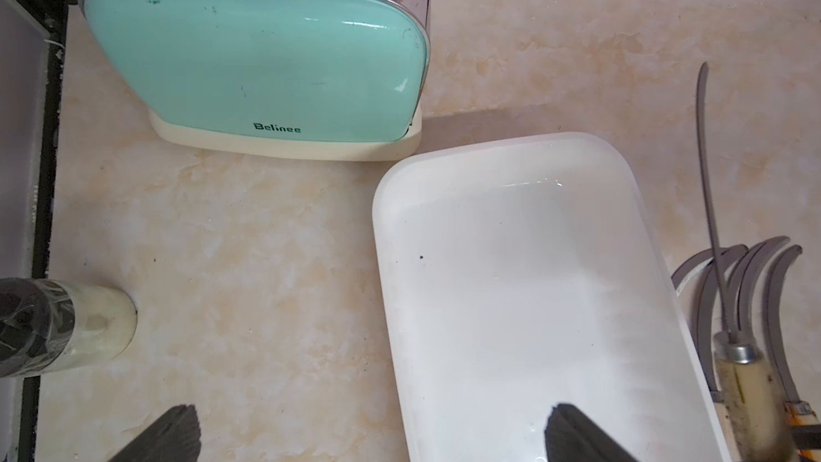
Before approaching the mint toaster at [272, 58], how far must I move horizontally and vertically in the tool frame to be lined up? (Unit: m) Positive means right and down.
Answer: [-0.065, -0.063]
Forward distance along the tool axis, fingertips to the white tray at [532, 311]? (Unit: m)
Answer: 0.234
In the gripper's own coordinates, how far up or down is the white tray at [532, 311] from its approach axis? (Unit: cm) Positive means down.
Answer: +16.2
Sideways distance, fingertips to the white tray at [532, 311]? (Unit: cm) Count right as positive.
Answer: +16.7
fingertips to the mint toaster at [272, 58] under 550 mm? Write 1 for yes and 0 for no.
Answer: 1
